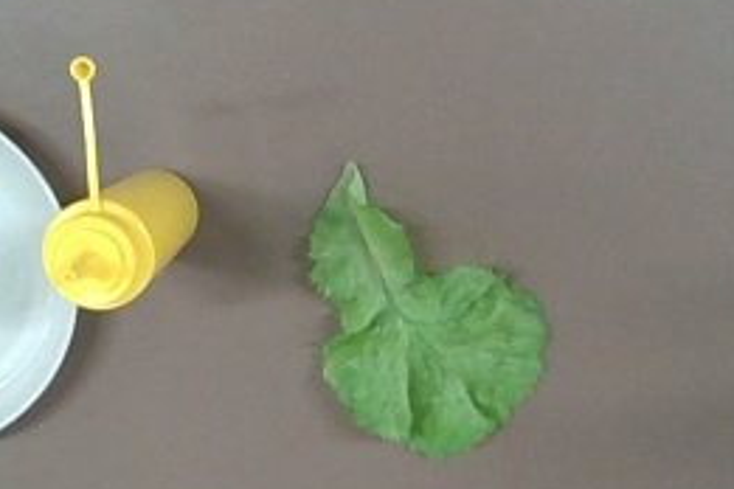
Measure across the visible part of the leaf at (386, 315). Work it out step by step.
Actual span: about 14.0 cm
Opposite edges: (311, 261), (513, 408)
Apparent span = sqrt((513 - 311)^2 + (408 - 261)^2) = 250 px
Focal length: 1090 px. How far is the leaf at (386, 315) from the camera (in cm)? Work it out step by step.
Distance from the camera = focal length * actual span / apparent span = 1090 * 14.0 / 250 = 61.0 cm
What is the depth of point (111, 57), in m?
0.575
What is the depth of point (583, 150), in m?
0.587
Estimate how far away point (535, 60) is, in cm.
57.7
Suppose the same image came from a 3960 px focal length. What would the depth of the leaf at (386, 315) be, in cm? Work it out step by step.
Distance from the camera = focal length * actual span / apparent span = 3960 * 14.0 / 250 = 221.8 cm
